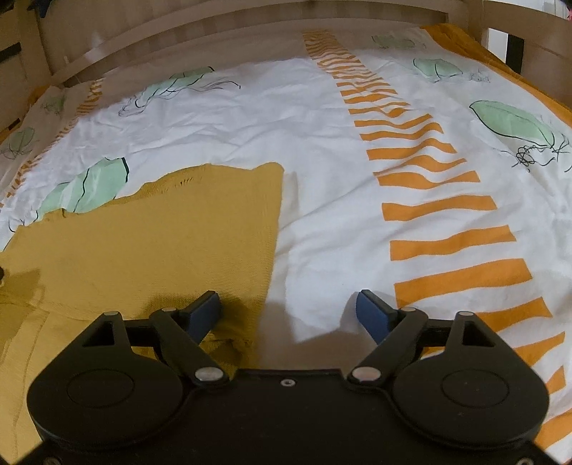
In this image, the depth of the pale wooden bed rail at (248, 22) is roughly 0.751 metres.
In this image, the depth of pixel (376, 316) is roughly 0.104 metres.
In this image, the depth of pixel (338, 143) is roughly 0.250 metres.
In this image, the depth of pixel (499, 202) is roughly 0.166 metres.
